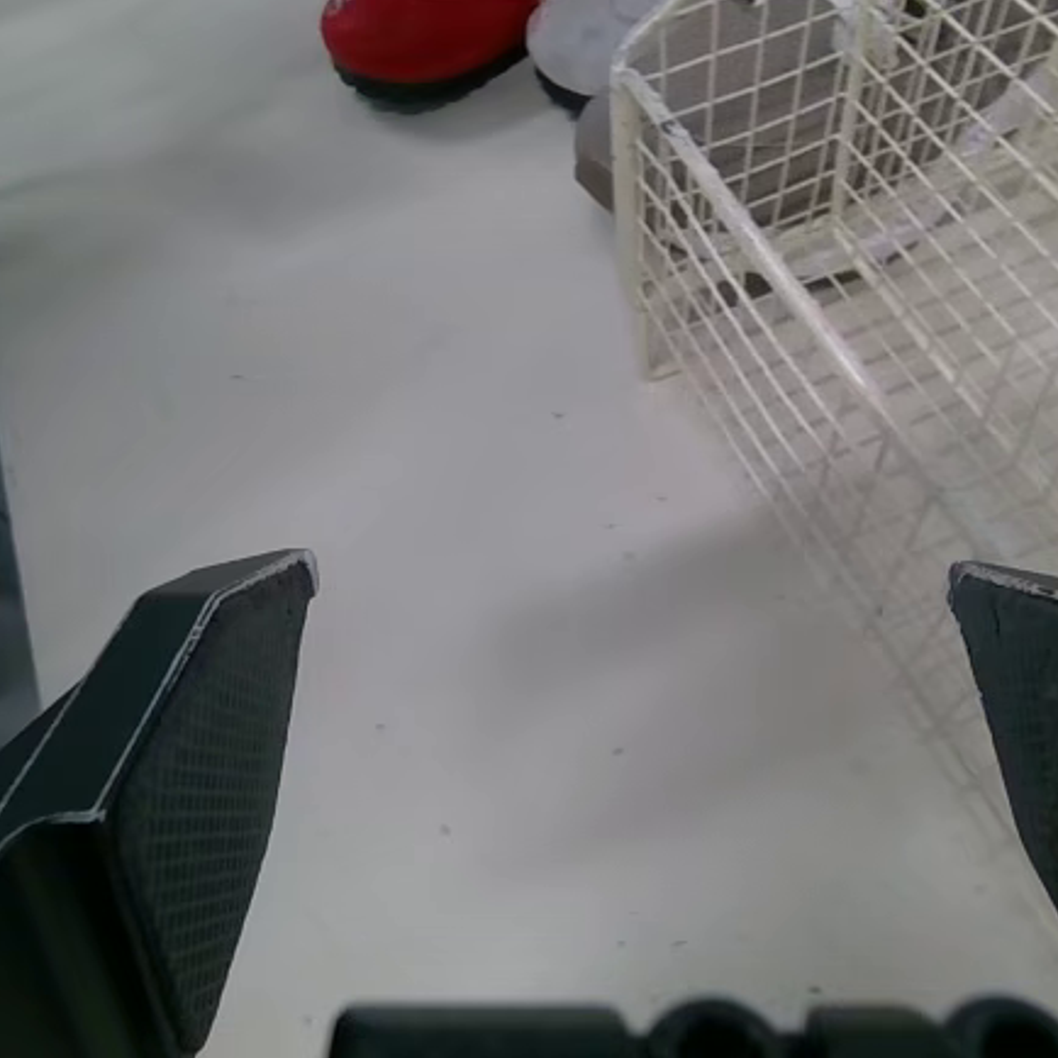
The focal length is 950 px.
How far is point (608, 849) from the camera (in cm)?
20.8
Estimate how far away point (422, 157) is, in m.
0.336
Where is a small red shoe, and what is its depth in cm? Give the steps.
Position in the image: (415, 37)
Edges: (323, 37), (522, 37)
Size in pixels = 522 - 323 = 199 px
Actual size ≈ 7.6 cm
Distance from the camera = focal length * actual size / size in pixels = 950 * 7.6 / 199 = 36.3 cm
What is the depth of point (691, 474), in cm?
25.2
